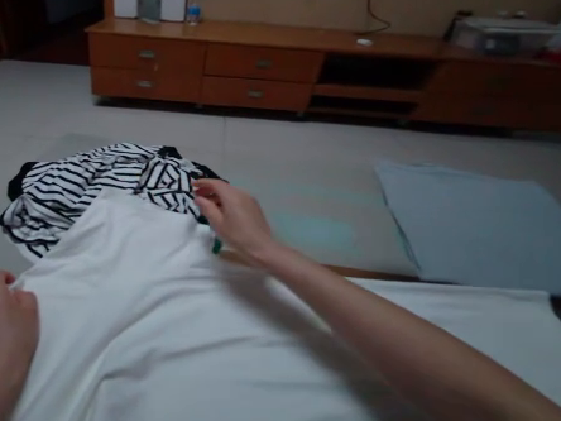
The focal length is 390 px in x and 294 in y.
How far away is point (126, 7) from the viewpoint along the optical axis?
1.64 metres

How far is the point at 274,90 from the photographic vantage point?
174.3cm

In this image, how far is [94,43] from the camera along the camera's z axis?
4.873 ft

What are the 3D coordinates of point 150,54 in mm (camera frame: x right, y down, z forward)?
(-571, -921, 1573)

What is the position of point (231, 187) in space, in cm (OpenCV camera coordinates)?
(-5.6, -3.3, 44.6)

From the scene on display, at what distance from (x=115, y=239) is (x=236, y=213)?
18.0 centimetres

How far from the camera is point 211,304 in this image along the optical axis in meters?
0.46

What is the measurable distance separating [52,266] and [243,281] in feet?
0.76

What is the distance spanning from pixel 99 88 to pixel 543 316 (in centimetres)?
188.9

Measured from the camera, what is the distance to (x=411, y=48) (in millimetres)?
1938

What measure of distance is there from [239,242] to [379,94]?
183.0 centimetres

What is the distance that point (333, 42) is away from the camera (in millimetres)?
1679

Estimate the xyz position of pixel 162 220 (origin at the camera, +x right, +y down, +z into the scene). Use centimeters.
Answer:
(-16.1, 2.0, 53.1)

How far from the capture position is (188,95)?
1.74 meters

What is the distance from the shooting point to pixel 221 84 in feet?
5.48

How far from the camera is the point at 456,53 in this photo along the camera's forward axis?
73.49 inches
